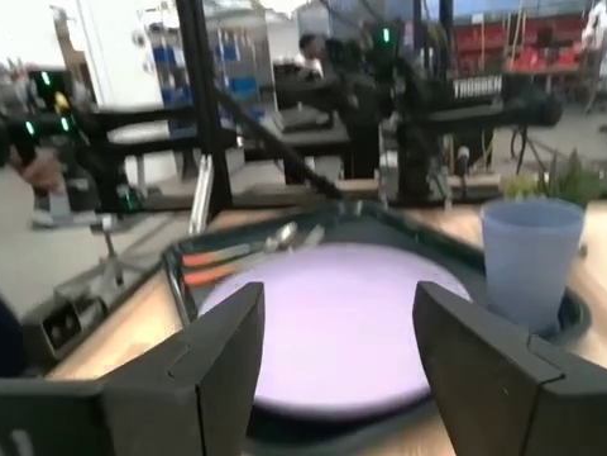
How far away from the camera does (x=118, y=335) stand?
0.43m

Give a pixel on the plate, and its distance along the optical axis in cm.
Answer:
(334, 317), 41.9 cm

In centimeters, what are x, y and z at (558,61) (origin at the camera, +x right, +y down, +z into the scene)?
(306.3, -200.1, 491.1)

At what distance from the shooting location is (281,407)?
28.4 centimetres

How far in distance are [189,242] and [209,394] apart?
589 millimetres

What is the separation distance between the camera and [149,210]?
0.84m

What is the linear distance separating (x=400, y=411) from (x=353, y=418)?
0.03 m

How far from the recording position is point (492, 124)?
703 millimetres

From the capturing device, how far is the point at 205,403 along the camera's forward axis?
0.199 feet

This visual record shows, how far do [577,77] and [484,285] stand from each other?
5.69 meters

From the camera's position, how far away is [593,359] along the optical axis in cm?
34.2

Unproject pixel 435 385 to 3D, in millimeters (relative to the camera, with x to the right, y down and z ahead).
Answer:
(29, 35, 90)

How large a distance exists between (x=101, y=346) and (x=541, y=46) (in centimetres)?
594.3

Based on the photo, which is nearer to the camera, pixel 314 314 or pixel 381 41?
pixel 314 314

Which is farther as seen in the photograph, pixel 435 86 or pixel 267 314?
pixel 435 86

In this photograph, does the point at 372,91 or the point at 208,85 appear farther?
the point at 208,85

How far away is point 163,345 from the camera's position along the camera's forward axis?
7.0 cm

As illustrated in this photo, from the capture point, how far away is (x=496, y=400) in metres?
0.07
